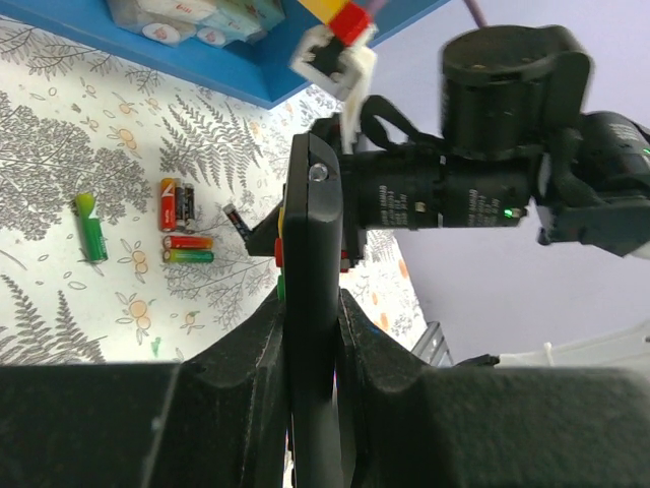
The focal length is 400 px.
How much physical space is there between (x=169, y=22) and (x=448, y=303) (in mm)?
679

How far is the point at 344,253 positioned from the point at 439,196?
0.243 feet

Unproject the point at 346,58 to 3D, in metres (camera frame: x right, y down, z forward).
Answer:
(0.017, -0.107, 0.225)

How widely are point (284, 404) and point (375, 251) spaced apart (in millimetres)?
567

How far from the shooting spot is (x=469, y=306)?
0.779m

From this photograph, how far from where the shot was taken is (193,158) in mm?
353

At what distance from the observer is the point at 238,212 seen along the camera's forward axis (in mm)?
381

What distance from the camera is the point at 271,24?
456 mm

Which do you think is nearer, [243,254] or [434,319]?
[243,254]

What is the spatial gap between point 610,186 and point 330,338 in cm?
21.0

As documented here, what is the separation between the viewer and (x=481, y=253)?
75.5cm

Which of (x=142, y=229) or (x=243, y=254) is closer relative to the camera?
(x=142, y=229)

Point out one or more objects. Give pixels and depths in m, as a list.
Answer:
- remote control (310, 255): 0.087 m

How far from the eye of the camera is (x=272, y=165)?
46.6 centimetres

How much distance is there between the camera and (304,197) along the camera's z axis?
0.286 feet

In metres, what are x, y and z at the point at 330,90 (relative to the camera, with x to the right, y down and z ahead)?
(0.008, -0.094, 0.238)

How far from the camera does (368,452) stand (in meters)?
0.059

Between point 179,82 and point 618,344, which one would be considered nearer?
point 179,82
